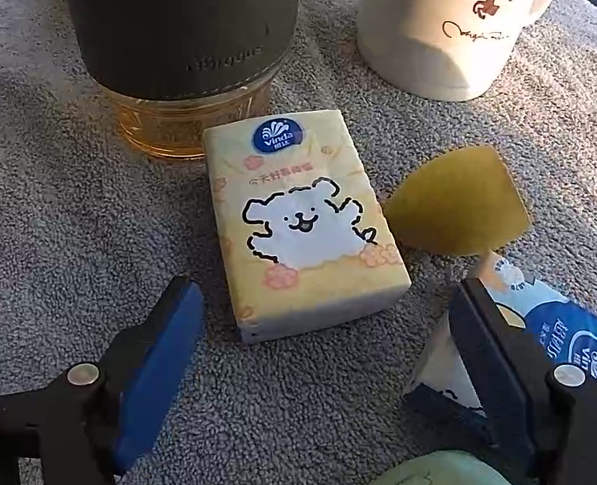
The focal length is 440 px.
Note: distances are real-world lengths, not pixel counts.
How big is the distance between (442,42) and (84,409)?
0.19 meters

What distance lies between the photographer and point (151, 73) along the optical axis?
0.414 ft

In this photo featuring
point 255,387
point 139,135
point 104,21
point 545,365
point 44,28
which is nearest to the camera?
point 545,365

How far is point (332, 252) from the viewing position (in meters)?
0.13

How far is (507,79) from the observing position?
0.23 meters

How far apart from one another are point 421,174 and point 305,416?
0.09m

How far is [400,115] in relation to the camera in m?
0.20

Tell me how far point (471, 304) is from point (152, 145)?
0.438 ft

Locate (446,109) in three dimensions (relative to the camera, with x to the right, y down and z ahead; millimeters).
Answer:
(75, -66, 207)

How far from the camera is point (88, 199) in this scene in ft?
0.53

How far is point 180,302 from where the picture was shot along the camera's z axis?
4.18 inches

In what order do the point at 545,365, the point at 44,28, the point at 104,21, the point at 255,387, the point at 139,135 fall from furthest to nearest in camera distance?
the point at 44,28, the point at 139,135, the point at 255,387, the point at 104,21, the point at 545,365

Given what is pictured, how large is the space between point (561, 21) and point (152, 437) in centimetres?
38.2

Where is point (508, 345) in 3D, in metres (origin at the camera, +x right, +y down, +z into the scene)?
(0.044, 0.024, 0.086)

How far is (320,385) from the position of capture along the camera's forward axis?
13.5cm

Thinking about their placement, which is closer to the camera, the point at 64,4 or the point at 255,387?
the point at 255,387

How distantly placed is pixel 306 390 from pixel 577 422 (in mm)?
86

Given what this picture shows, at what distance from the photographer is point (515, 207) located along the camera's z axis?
13.6 cm

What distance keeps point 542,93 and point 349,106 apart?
0.12 meters

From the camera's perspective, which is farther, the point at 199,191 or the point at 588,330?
the point at 199,191

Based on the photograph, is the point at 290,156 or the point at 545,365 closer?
the point at 545,365

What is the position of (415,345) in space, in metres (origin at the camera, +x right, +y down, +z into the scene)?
(0.039, 0.036, 0.144)

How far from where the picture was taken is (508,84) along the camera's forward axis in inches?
8.81
